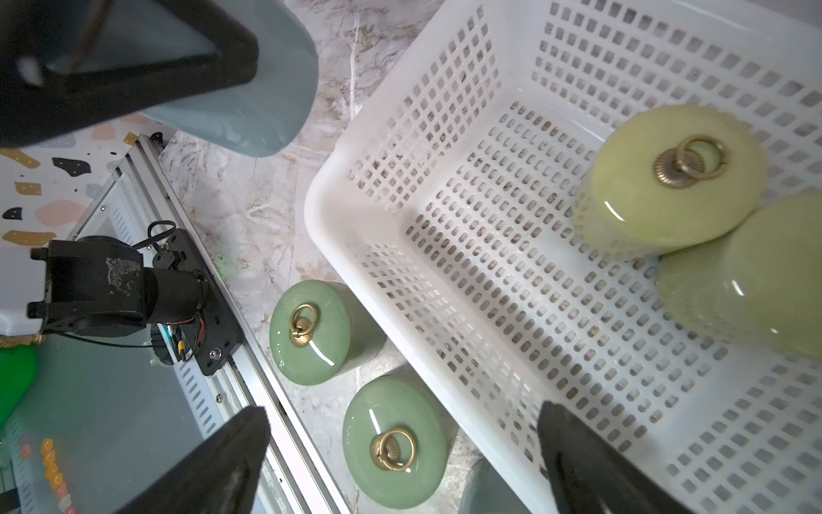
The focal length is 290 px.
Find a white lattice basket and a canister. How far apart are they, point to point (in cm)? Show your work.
White lattice basket: at (518, 322), depth ~ 26.2 cm
Canister: at (326, 334), depth ~ 22.3 cm
Offset in the image plane ~ 16.3 cm
Depth offset = 26.2 - 22.3 = 3.9 cm
Distance = sqrt(offset in the image plane**2 + depth offset**2) = sqrt(16.3**2 + 3.9**2) = 16.8 cm
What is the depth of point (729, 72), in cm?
17.5
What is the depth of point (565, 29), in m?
0.23
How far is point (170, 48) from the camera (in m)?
0.09
